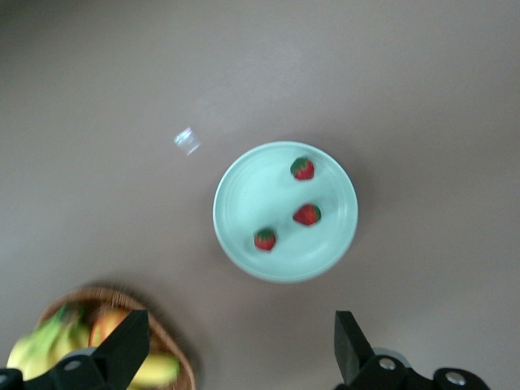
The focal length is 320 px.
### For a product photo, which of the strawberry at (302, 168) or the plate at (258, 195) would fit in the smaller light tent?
the strawberry

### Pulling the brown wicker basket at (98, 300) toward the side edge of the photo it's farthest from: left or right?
right

